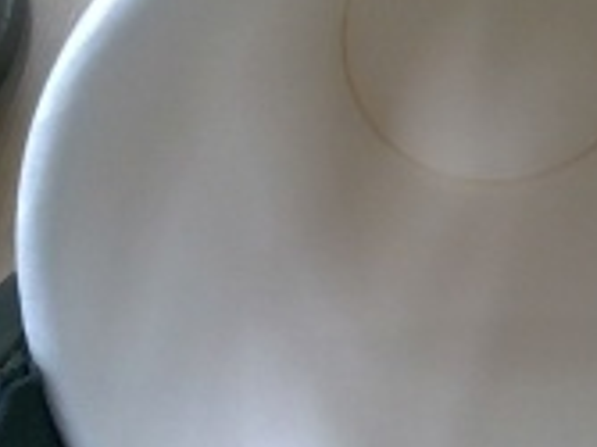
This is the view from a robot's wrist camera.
range offset the point at (441, 194) behind the point at (48, 166):
4.4 centimetres
the point at (162, 291) depth:
8.7 centimetres
estimated depth of the point at (227, 144):
9.1 centimetres
camera depth of the point at (487, 420):
9.8 centimetres
the point at (126, 76) camera range:
7.2 centimetres
the point at (538, 223) depth:
11.1 centimetres
range the point at (126, 76) to the point at (538, 223):
6.5 centimetres
